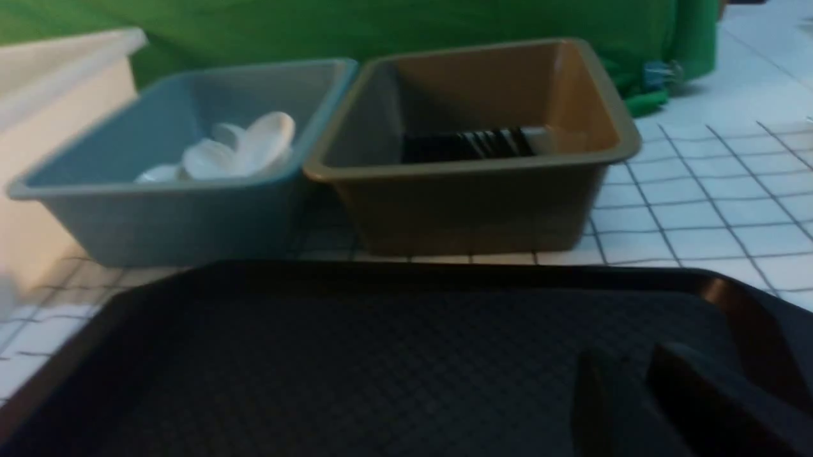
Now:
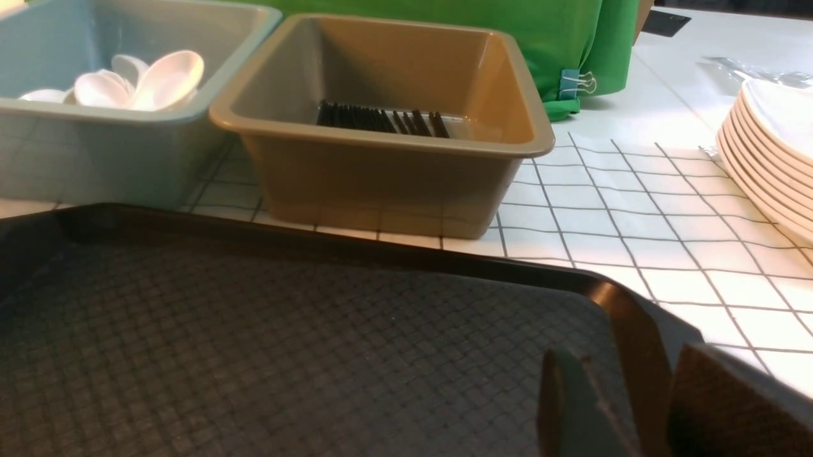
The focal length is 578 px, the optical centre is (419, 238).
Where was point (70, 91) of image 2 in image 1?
[180, 165]
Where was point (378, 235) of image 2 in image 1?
[471, 258]
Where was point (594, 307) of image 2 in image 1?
[706, 306]
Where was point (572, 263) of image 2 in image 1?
[678, 262]
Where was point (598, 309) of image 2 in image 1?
[710, 308]
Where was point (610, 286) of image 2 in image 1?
[721, 282]
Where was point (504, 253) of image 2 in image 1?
[603, 260]
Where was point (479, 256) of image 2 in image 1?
[576, 267]
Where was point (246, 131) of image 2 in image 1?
[337, 180]
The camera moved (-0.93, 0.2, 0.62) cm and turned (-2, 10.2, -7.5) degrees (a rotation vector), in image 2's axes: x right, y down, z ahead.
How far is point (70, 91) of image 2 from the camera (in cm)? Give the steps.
Match in image 1: (180, 165)
Lens distortion: small
Corrected for the turn = (180, 165) rotated by (2, -10.2, 7.5) degrees = (61, 95)
Disparity in x = 61 - 70 = -9 px, too small to triangulate
Estimated depth ≈ 50.2 cm
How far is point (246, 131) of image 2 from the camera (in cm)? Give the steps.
Match in image 1: (337, 180)
Lens distortion: small
Corrected for the turn = (337, 180) rotated by (2, -10.2, 7.5) degrees = (238, 139)
Disparity in x = 238 - 246 = -8 px, too small to triangulate
Estimated depth ≈ 37.0 cm
